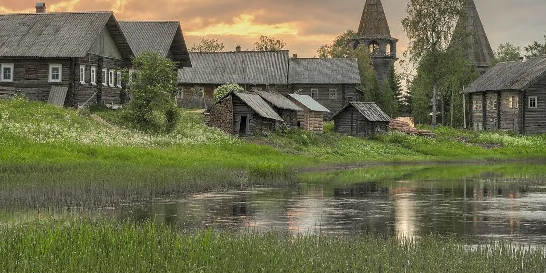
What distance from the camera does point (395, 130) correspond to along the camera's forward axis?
66261 millimetres

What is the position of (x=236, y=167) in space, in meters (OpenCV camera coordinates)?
(-1.72, 1.48, 37.85)

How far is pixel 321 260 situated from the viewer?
35.9 ft

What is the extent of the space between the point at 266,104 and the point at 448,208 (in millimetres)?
31935

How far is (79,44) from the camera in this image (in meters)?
52.1

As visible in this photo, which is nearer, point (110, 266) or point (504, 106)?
point (110, 266)

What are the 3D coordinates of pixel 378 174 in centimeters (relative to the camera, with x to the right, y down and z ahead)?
(540, 193, 4075)

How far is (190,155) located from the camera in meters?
39.1

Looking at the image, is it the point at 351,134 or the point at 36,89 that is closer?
the point at 36,89

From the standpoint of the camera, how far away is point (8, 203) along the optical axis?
21475 mm

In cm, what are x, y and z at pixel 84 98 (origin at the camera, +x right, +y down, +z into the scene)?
(-1273, -260, 5401)

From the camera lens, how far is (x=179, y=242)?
1109 centimetres

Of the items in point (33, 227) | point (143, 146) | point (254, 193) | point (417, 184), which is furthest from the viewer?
point (143, 146)

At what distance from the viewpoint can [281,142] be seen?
51.2m

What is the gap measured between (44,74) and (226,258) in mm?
45944

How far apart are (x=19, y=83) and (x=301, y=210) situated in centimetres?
3613

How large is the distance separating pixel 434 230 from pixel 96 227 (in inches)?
334

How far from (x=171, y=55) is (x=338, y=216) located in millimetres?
46983

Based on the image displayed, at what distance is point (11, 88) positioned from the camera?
5076cm

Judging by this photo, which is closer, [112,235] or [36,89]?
[112,235]

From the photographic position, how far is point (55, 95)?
51.7 m

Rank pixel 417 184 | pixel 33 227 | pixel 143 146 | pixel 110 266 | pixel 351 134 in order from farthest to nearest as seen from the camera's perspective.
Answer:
1. pixel 351 134
2. pixel 143 146
3. pixel 417 184
4. pixel 33 227
5. pixel 110 266

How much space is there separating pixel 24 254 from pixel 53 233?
1.98 metres
